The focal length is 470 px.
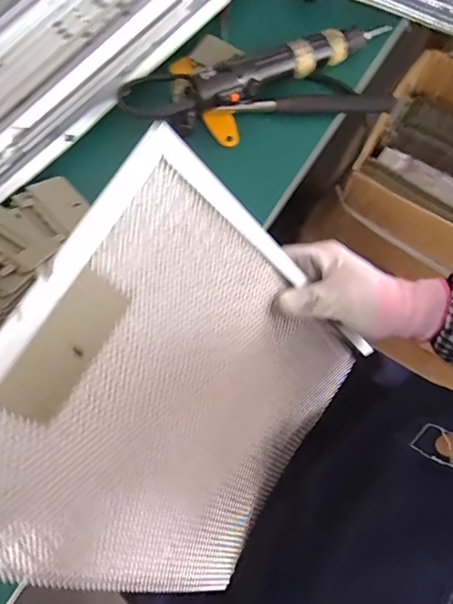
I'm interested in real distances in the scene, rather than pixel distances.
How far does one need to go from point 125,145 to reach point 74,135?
54 mm

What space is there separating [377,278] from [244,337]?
12.4 cm

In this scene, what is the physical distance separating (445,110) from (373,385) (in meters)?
0.498

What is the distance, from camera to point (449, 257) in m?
0.624

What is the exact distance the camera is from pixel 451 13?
1.698 feet

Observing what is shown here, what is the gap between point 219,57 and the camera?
0.535 metres

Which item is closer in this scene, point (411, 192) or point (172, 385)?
point (172, 385)

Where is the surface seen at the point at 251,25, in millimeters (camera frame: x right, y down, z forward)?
(32, -353, 591)

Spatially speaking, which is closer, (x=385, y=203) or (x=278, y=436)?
(x=278, y=436)

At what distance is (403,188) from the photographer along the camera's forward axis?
27.14 inches

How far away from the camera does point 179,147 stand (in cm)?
27.6

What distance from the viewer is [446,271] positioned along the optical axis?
636mm

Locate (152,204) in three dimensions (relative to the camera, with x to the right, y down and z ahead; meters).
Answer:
(-0.045, -0.059, 0.284)

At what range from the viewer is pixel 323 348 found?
45.0cm

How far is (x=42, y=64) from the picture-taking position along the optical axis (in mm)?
492

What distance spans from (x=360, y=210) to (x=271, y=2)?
29.1cm

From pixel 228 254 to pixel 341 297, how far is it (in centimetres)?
10.7

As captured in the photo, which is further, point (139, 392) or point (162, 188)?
point (139, 392)

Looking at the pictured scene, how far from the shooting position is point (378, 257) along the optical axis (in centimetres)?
70.8

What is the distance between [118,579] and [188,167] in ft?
0.944

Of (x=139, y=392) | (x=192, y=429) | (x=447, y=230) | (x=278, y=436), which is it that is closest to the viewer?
(x=139, y=392)

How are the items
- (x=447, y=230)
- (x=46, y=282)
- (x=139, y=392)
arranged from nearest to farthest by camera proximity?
(x=46, y=282) < (x=139, y=392) < (x=447, y=230)

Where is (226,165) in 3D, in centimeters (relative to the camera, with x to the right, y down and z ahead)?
(0.0, -16.1, 54.9)
